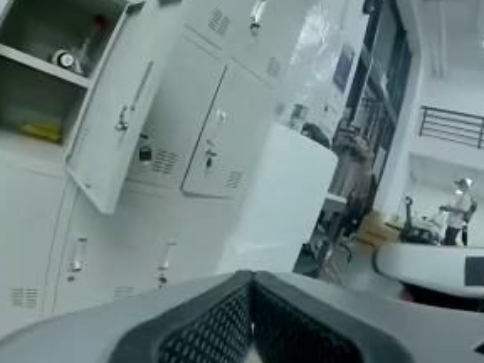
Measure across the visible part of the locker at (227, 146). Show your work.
Physical size ≈ 44.2 cm
Endpoints: (210, 196), (253, 78)
Size in the image = √((253 - 210)² + (196 - 78)²) = 126 px
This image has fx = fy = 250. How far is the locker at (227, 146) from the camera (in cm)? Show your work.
Distance from the camera = focal length · physical size / size in the image = 250 · 44.2 / 126 = 87.7 cm
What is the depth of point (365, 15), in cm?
250.2
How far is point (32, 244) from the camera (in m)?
0.48
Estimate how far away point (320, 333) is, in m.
0.07
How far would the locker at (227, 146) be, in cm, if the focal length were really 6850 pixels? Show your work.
Distance from the camera = focal length · physical size / size in the image = 6850 · 44.2 / 126 = 2402.9 cm
